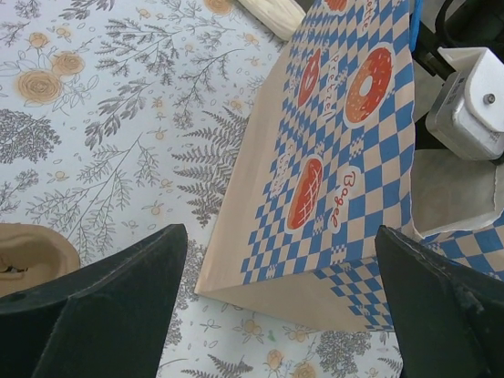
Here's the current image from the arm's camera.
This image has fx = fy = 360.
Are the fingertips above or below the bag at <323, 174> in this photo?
below
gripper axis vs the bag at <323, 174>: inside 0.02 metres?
nope
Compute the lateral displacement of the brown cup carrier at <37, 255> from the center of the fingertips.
0.194 metres left
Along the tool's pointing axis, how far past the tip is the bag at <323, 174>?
0.064 metres
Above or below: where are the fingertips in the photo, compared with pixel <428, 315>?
above
